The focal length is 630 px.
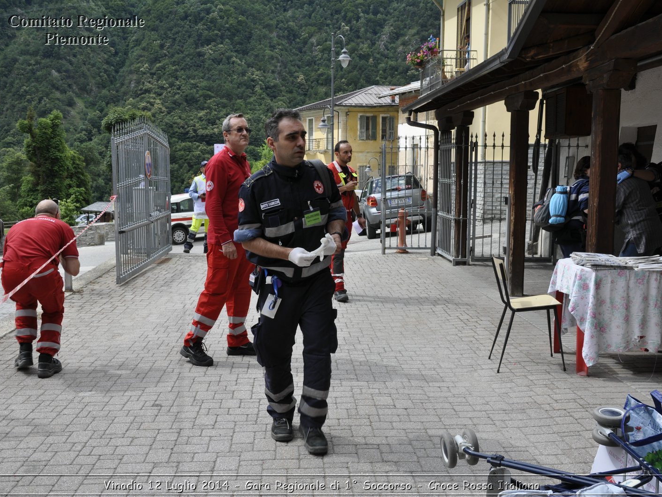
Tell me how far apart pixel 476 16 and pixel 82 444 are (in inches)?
859

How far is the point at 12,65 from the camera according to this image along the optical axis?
61723 mm

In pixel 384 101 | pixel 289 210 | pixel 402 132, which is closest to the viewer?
pixel 289 210

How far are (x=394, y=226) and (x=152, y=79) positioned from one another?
50.0 metres

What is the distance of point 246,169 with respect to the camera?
20.0 ft

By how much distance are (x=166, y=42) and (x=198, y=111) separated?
7675mm

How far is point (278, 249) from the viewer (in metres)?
3.92

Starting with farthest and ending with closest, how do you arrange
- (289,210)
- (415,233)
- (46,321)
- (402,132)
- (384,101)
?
(384,101)
(402,132)
(415,233)
(46,321)
(289,210)

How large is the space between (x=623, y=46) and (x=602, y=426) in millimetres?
4318

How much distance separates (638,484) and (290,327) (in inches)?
89.1

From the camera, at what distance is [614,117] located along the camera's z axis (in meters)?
6.11

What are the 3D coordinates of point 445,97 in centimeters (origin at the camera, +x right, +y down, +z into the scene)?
(210, -277, 1155)

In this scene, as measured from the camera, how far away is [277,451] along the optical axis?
13.1 ft

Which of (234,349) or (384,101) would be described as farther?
(384,101)

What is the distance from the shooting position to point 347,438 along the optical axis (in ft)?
13.8

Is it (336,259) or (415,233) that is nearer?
(336,259)

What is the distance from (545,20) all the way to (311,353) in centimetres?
421

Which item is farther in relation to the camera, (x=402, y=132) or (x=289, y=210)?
(x=402, y=132)

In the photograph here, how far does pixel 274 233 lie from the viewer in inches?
157

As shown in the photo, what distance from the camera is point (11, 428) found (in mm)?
4375

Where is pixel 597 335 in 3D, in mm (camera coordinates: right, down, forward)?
(2241, 730, 5297)

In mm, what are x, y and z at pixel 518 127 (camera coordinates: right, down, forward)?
(2657, -1706, 8905)

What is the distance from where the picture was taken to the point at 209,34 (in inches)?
2565
